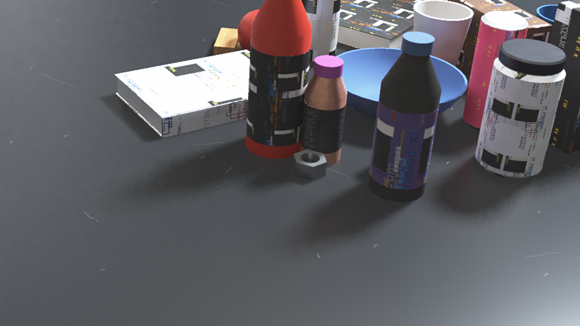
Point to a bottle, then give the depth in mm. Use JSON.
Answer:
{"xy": [406, 122], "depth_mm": 806}

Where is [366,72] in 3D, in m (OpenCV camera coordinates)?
(0.097, -0.116, 1.077)

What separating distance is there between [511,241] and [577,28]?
0.267m

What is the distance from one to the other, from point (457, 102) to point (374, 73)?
11.1cm

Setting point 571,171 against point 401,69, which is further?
point 571,171

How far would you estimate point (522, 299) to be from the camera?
72.5 centimetres

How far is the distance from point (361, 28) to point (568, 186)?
414 millimetres

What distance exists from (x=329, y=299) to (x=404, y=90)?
21.6 centimetres

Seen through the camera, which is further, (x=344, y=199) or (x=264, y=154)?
(x=264, y=154)

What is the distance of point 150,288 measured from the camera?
2.315ft

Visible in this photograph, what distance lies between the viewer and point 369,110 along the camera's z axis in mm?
966

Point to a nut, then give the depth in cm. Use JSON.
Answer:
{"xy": [309, 165], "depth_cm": 86.9}

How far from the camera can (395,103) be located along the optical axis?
2.630 ft

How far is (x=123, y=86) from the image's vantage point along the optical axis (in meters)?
1.002

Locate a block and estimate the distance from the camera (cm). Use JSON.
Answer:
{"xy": [226, 41], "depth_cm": 114.8}

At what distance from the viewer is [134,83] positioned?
0.991 meters

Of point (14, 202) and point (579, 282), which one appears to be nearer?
point (579, 282)

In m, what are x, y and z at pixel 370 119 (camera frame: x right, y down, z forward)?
(0.096, -0.052, 1.007)

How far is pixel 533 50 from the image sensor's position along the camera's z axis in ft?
2.835

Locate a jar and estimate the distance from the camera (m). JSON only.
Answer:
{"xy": [520, 108], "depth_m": 0.860}

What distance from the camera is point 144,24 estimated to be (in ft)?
4.028
